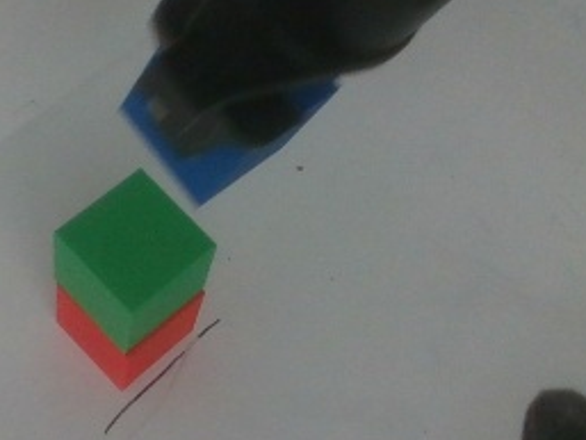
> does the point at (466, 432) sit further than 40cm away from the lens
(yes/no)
Yes.
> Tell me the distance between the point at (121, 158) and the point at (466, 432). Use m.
0.237m.
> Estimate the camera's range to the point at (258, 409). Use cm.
51.8cm.
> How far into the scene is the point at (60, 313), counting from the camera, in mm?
498mm.
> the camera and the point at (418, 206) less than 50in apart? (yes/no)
Yes.
